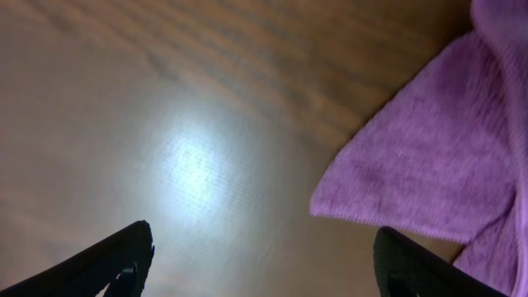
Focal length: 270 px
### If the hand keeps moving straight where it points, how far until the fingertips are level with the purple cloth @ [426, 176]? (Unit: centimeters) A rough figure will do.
Approx. 9 cm

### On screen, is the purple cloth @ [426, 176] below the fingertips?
No

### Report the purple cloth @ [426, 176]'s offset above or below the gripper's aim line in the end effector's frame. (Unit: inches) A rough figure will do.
1 in down

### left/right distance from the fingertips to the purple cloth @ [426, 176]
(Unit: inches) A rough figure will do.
4 in to the right

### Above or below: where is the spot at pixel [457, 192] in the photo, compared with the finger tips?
Above

